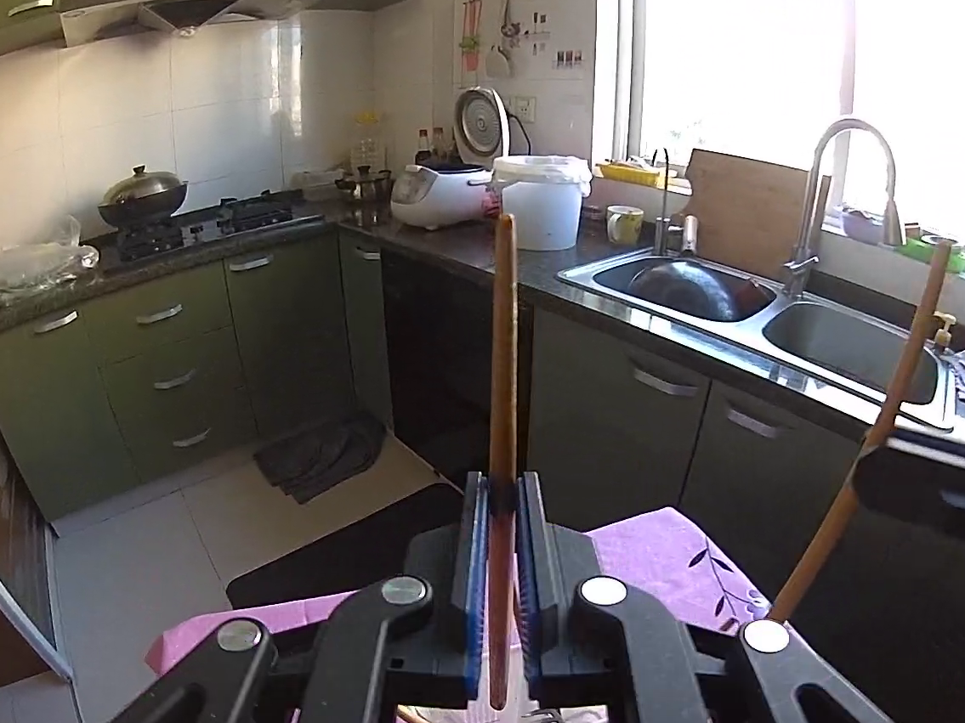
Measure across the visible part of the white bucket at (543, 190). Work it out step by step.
Real span ≈ 19.4 cm
Opposite edges: (501, 203), (581, 203)
Span in pixels = 581 - 501 = 80 px
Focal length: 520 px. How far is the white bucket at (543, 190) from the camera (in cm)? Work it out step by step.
Depth = focal length × real span / span in pixels = 520 × 19.4 / 80 = 126.1 cm
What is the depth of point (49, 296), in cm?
104.5
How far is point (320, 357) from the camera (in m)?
1.753
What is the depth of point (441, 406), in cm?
146.0
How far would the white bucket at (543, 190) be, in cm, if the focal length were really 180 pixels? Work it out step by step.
Depth = focal length × real span / span in pixels = 180 × 19.4 / 80 = 43.6 cm
